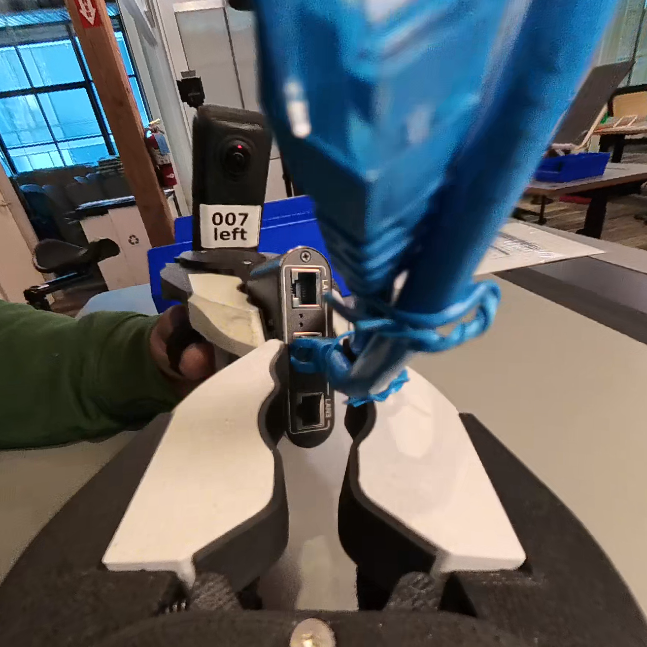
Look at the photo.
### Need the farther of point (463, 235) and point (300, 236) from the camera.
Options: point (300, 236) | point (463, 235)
point (300, 236)

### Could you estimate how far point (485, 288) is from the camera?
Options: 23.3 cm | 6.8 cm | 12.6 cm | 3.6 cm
6.8 cm

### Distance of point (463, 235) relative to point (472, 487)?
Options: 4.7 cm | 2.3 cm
4.7 cm

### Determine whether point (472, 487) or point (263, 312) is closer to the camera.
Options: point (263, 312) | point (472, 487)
point (472, 487)

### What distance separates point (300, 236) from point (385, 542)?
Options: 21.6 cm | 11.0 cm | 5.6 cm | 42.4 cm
42.4 cm

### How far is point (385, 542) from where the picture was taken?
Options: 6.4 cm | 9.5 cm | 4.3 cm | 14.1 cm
6.4 cm

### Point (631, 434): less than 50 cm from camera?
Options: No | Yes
Yes

